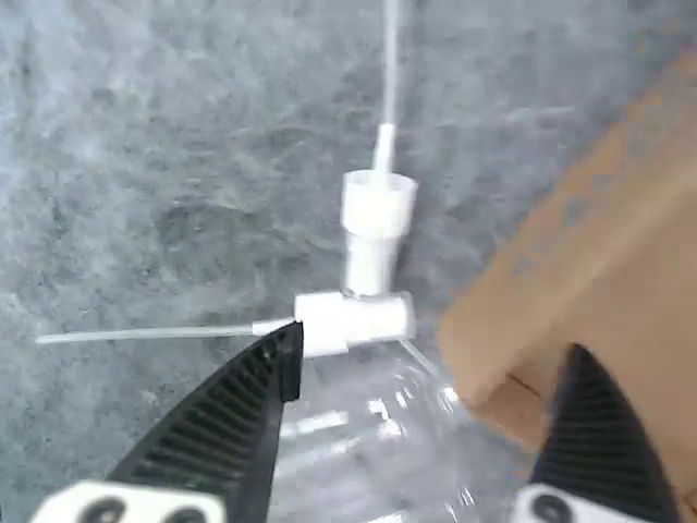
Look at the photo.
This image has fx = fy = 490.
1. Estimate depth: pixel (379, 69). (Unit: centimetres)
15.8 cm
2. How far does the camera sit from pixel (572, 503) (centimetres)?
7.4 cm
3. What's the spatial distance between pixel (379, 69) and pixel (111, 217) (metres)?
0.105 m
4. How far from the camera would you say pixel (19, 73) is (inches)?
6.2 in
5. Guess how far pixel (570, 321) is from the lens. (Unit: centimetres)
19.6 cm
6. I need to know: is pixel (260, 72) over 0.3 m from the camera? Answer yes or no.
No
